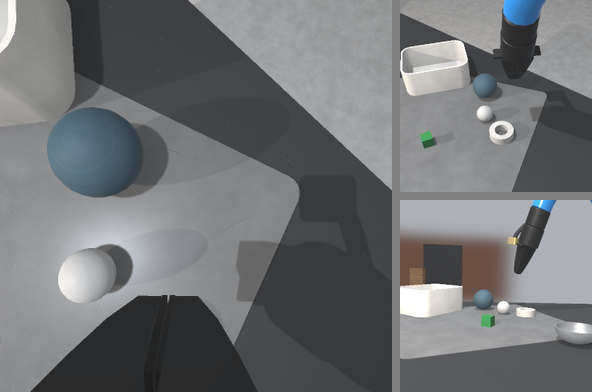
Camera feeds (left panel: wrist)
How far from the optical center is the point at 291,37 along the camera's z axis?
3.629 ft

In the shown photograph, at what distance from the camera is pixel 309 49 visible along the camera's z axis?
1096 mm

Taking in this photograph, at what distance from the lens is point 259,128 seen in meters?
0.227

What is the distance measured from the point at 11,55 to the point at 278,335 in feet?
0.919

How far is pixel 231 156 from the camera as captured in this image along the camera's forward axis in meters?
0.222

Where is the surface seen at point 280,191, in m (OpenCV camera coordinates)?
(0.076, -0.004, 0.217)

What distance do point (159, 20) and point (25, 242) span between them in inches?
9.50

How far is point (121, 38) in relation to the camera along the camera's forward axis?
24.2cm

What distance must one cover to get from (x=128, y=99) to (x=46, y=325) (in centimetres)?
20.6

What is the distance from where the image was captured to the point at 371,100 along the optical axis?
41.59 inches

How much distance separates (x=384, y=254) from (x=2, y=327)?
325 mm

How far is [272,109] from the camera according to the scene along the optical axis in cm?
22.9

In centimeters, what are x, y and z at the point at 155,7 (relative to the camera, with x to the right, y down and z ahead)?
(-4.0, -18.8, 24.7)

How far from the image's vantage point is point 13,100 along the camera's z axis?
193 mm

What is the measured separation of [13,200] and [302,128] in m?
0.267

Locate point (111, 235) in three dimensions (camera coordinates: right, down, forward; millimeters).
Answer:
(-72, 34, 214)

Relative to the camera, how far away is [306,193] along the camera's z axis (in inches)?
8.55
